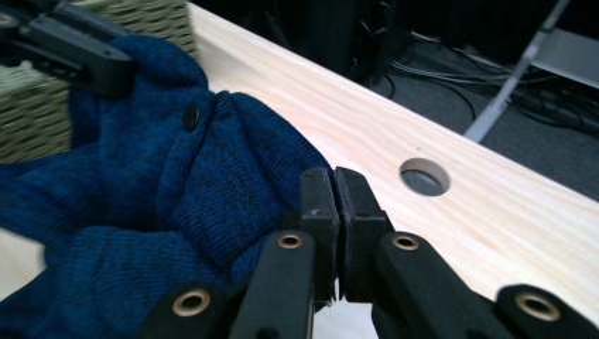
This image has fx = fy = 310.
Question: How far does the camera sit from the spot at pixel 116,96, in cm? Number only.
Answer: 15.1

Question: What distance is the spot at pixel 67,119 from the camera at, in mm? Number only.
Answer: 296

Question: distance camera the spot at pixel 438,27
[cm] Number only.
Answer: 181.7

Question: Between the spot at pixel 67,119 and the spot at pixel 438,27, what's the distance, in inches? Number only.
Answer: 79.4

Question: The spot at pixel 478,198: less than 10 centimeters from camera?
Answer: no

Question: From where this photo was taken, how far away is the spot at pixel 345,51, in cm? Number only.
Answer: 130.7

